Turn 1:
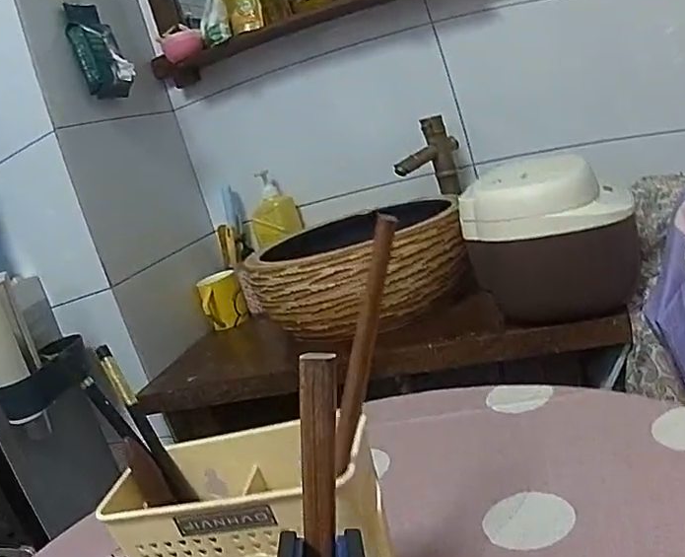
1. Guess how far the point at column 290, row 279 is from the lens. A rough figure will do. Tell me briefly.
88 cm or so.
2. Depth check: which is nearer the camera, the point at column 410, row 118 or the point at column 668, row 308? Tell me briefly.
That's the point at column 668, row 308.
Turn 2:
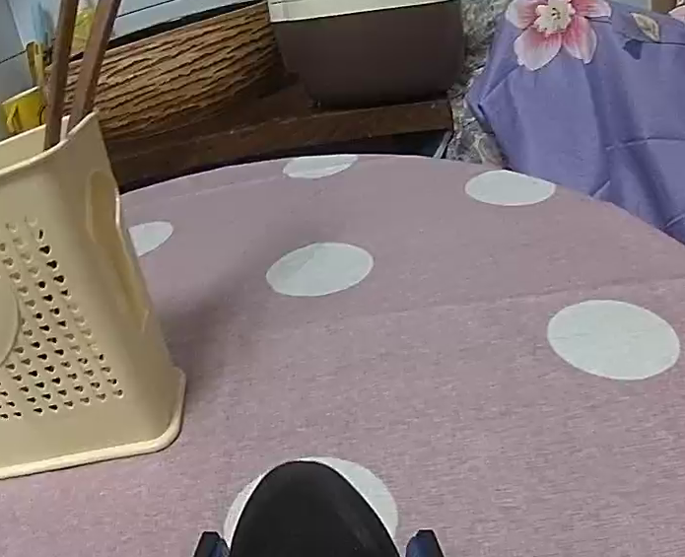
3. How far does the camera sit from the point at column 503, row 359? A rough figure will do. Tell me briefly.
About 30 cm from the camera.
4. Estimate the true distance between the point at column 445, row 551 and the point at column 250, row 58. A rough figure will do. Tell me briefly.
Around 75 cm.
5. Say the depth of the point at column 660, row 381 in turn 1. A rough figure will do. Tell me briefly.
Roughly 71 cm.
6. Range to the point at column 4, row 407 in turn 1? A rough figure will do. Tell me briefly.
The camera is 86 cm from the point at column 4, row 407 in turn 1.
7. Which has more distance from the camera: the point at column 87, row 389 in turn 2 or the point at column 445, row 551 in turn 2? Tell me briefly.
It's the point at column 87, row 389 in turn 2.
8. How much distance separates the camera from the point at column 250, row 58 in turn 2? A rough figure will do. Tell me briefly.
Approximately 81 cm.
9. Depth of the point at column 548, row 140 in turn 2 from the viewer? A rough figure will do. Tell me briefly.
About 68 cm from the camera.
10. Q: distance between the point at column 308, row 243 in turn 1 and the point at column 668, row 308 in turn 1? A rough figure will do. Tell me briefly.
Close to 66 cm.
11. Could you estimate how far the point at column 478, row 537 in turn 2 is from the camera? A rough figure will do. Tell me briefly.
Somewhere near 21 cm.
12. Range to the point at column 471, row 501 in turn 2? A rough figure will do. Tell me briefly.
23 cm, roughly.
